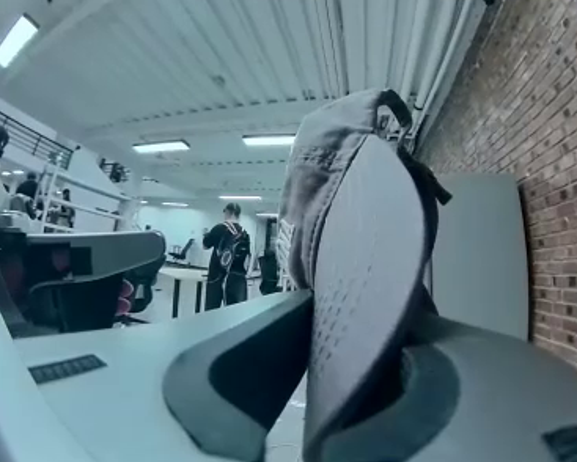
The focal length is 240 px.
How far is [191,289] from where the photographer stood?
363.4 centimetres

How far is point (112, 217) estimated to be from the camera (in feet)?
15.094

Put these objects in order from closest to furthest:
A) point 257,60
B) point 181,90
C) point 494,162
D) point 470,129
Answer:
1. point 494,162
2. point 470,129
3. point 257,60
4. point 181,90

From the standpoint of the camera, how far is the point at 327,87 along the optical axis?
2.336 meters

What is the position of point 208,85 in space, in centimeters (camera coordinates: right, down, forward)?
(-102.5, -167.4, 245.1)

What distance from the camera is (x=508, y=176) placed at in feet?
2.793

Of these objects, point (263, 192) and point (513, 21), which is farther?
point (263, 192)

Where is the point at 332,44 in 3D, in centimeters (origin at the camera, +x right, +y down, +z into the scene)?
(36.8, -167.6, 169.0)

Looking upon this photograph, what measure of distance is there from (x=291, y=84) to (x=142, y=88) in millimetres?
2010

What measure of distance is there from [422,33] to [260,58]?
1.583 meters

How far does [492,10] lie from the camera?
699 mm

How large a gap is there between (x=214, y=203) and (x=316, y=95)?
330.1 cm

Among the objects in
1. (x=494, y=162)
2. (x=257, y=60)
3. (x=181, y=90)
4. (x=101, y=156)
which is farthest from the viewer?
(x=101, y=156)

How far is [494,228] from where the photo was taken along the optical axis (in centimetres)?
87.1

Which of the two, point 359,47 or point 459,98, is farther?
point 359,47

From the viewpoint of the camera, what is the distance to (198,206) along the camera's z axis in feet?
16.455

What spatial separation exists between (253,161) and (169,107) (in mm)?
1730

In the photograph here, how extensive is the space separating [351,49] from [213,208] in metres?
4.092

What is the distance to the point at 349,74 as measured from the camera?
82.09 inches

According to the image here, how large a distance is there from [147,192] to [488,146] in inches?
223.77

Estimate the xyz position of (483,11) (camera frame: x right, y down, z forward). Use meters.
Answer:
(1.285, -1.372, 0.795)

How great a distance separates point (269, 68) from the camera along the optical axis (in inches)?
82.97

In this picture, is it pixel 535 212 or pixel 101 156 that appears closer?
pixel 535 212
